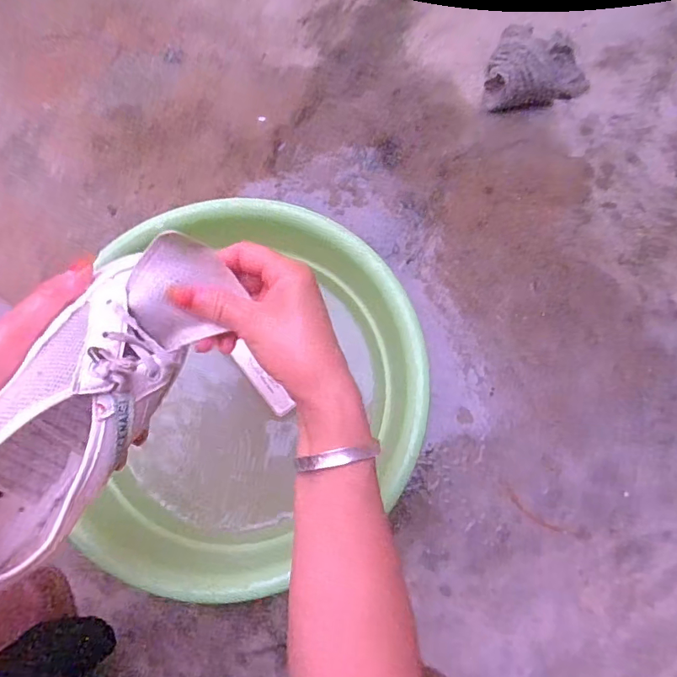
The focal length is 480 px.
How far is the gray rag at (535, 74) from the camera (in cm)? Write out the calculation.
Edges: (483, 83), (588, 83)
Real size ≈ 14.7 cm
Size in pixels = 588 − 483 = 105 px
Distance = focal length × real size ÷ size in pixels = 480 × 14.7 ÷ 105 = 67.2 cm
